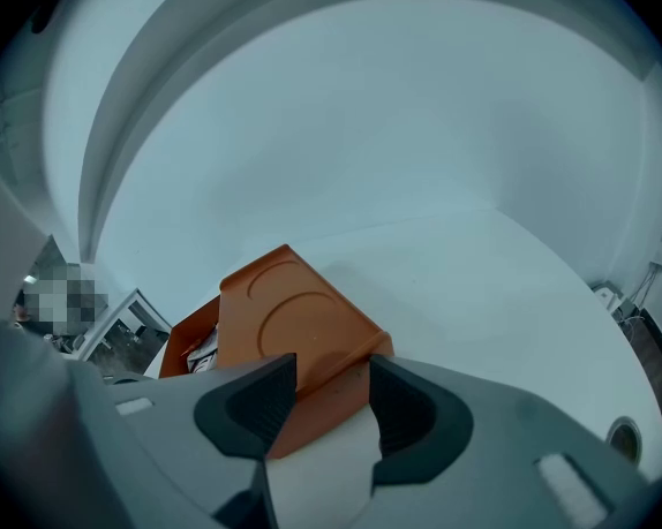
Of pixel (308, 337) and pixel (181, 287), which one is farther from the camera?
Pixel (181, 287), by depth.

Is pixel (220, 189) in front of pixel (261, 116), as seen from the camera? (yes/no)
no

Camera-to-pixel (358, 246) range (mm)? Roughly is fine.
377mm.

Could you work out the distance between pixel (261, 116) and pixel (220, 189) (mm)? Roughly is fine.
About 236mm.

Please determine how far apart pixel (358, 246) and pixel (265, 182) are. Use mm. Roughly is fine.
I get 290mm.

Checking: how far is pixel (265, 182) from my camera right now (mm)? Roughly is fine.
About 419mm.

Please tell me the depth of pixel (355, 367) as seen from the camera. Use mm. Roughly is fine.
Pixel (355, 367) sits about 97mm away.

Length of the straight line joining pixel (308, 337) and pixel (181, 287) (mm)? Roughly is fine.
I'd say 1101mm.

